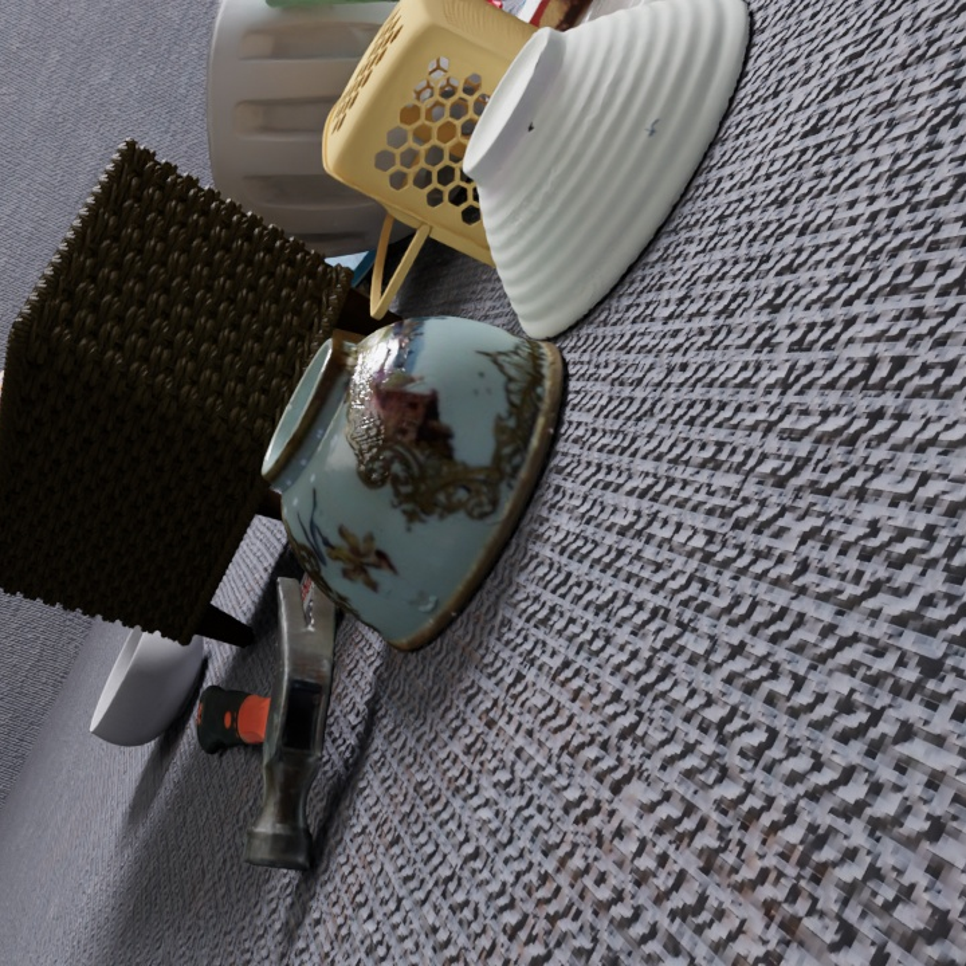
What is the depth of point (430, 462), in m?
0.521
